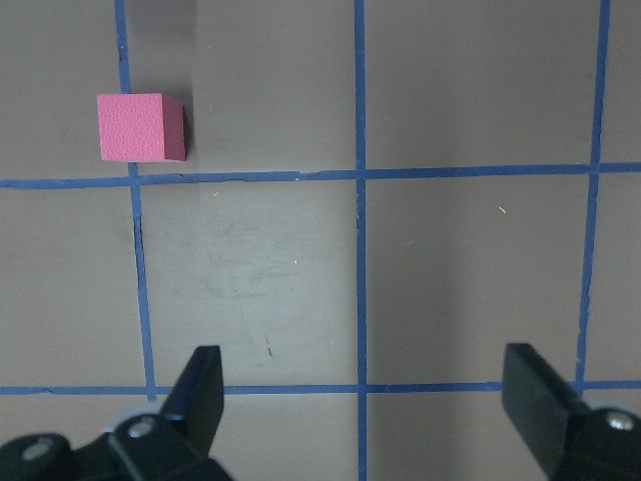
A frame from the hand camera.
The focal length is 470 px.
Q1. In the left-right direction, how far is the pinkish-red block from the fingers, in cm? Leave out the unit. Positive means right.
A1. -19.0

Q2. What advance is still needed to bring the fingertips level with the pinkish-red block, in cm? Leave out the unit.
A2. 29.0

